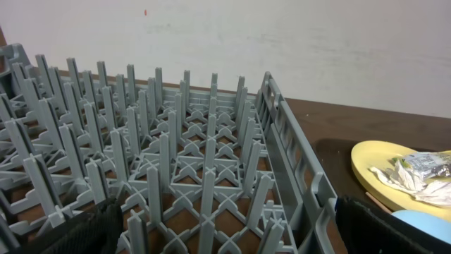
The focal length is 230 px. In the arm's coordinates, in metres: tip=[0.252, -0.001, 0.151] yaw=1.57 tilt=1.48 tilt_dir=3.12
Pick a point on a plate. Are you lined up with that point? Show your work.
Plate: pixel (373, 152)
Where the gripper would land, going straight down: below the picture
Offset right in the picture: about 0.300 m
Offset up in the picture: about 0.274 m
Picture right, in the arm's axes = (cos(yaw), sin(yaw)) = (cos(1.57), sin(1.57)) = (0.001, 1.000)
Picture up, in the arm's axes = (-sin(yaw), cos(yaw)) = (-1.000, 0.001)
Move = offset right * picture right + offset up * picture up = 0.300 * (0.001, 1.000) + 0.274 * (-1.000, 0.001) = (-0.274, 0.300) m
New position = tip + move = (0.252, -0.001) + (-0.274, 0.300) = (-0.022, 0.299) m
Distance to move = sqrt((-0.274)^2 + 0.300^2) = 0.406 m
Lined up (within 0.02 m)? 0.406 >= 0.02, so no
